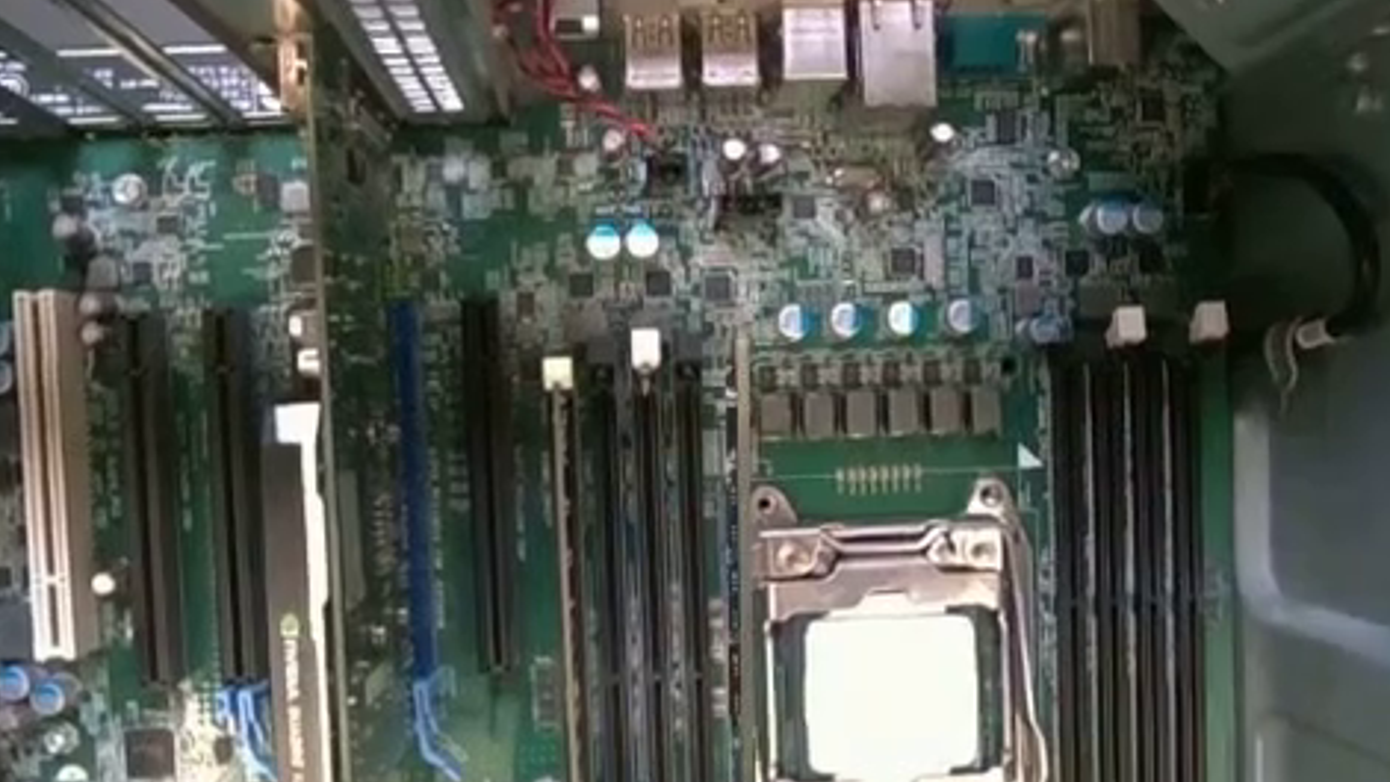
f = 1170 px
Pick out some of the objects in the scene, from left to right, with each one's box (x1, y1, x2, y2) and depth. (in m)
white expansion slot: [12, 289, 100, 661], 0.265 m
black RAM slot: [121, 313, 189, 685], 0.273 m
black RAM slot: [204, 310, 269, 682], 0.275 m
blue expansion slot: [390, 298, 463, 782], 0.279 m
black RAM slot: [460, 298, 516, 673], 0.283 m

